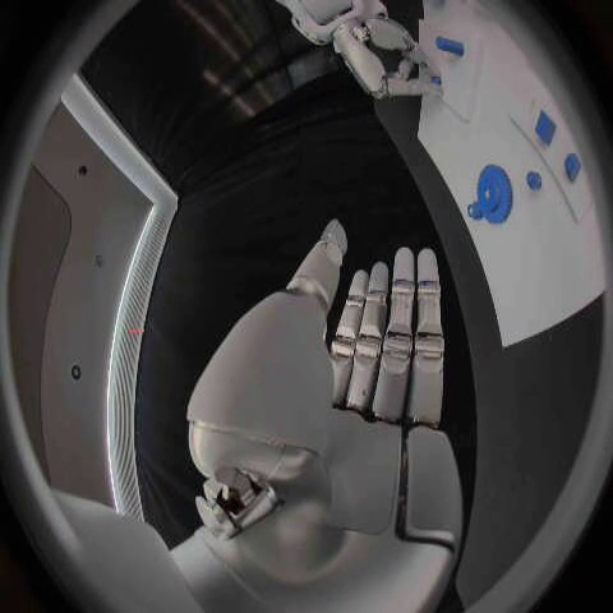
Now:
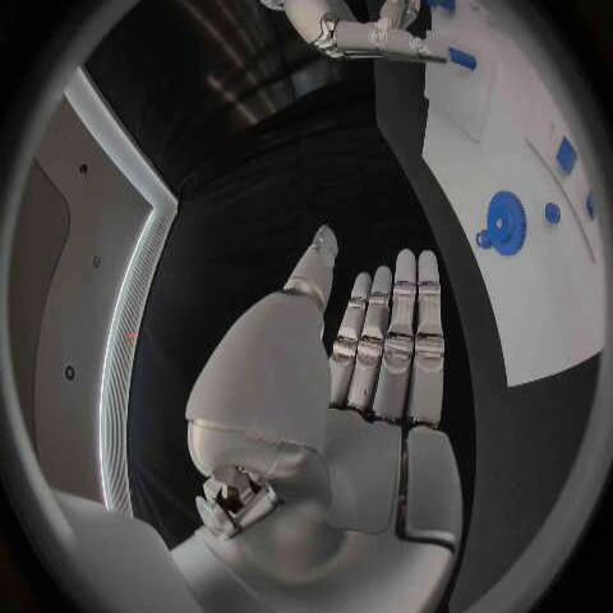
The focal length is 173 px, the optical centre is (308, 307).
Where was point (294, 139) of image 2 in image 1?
[292, 130]
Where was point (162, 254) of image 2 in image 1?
[164, 251]
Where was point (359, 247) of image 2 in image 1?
[360, 233]
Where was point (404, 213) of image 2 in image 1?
[403, 200]
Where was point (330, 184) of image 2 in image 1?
[329, 173]
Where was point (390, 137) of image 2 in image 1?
[387, 125]
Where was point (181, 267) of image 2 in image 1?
[184, 262]
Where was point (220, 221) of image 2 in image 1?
[221, 214]
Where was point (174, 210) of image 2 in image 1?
[174, 205]
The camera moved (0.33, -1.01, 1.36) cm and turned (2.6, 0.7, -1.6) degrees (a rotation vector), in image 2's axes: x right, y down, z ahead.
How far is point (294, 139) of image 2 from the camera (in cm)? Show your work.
Match in image 1: (292, 130)
Lens distortion: small
Without the rotation = (292, 130) rotated by (-2.6, -0.7, 1.6) degrees = (295, 145)
Disparity in y = 145 − 139 = 6 px, too small to triangulate
Depth ≈ 99.9 cm
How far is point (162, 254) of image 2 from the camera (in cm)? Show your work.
Match in image 1: (164, 251)
Lens distortion: too large to triangulate
Depth ≈ 126.3 cm
